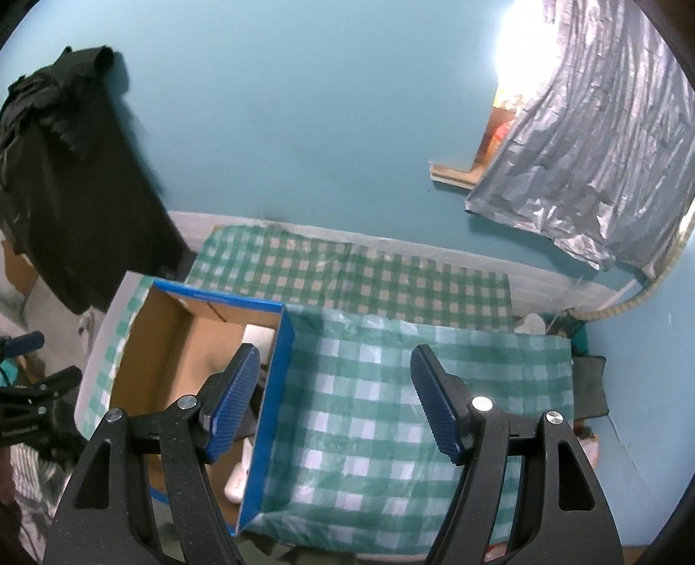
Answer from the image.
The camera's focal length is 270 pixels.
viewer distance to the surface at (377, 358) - 16.5 inches
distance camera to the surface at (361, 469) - 12.9 inches
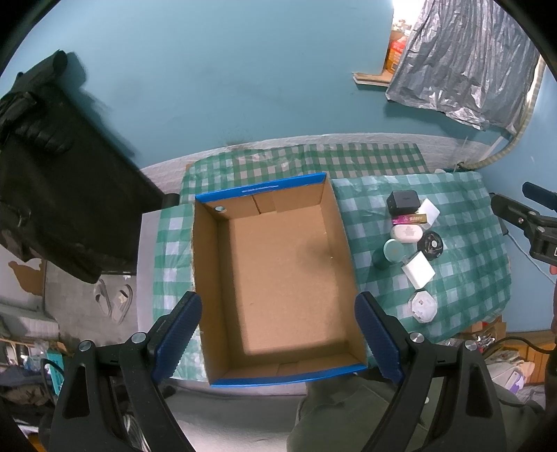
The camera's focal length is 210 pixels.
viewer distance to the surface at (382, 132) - 32.4 inches
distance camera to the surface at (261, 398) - 32.9 inches
